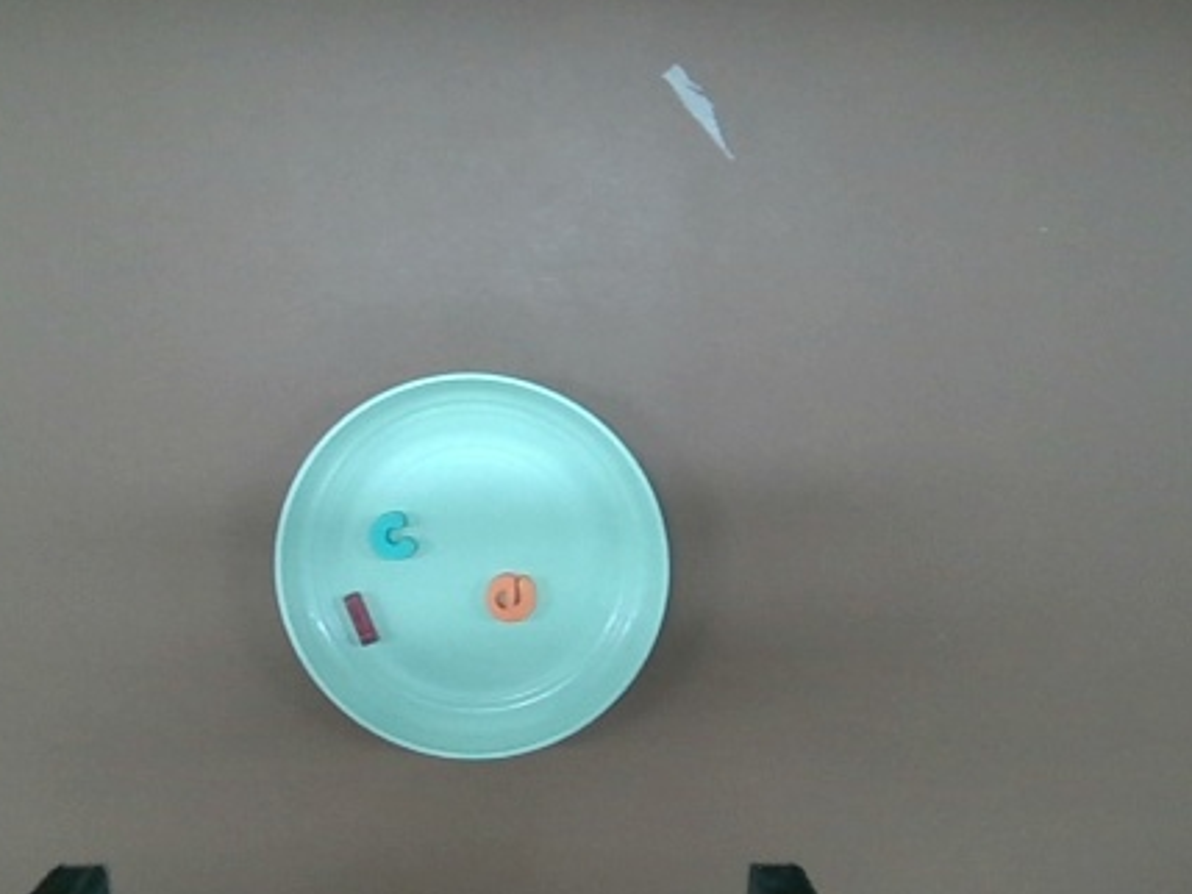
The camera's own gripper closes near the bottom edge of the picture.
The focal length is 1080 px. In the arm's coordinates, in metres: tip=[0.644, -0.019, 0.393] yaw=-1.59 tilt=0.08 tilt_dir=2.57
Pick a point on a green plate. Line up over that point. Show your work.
Green plate: pixel (507, 481)
Going straight down, the gripper lands at: (515, 479)
Error right in the picture ≈ -0.004 m
Error up in the picture ≈ -0.001 m
Picture right, in the arm's axes = (cos(yaw), sin(yaw)) = (cos(-1.59), sin(-1.59)) = (-0.019, -1.000)
Picture up, in the arm's axes = (-sin(yaw), cos(yaw)) = (1.000, -0.019)
Move = error right * picture right + error up * picture up = -0.004 * (-0.019, -1.000) + (-0.001) * (1.000, -0.019) = (-0.001, 0.004) m
Target = tip + move = (0.644, -0.019) + (-0.001, 0.004) = (0.643, -0.015) m
Distance to move = sqrt((-0.001)^2 + 0.004^2) = 0.004 m
Lined up before the move (within 0.02 m)? 0.004 < 0.02, so yes
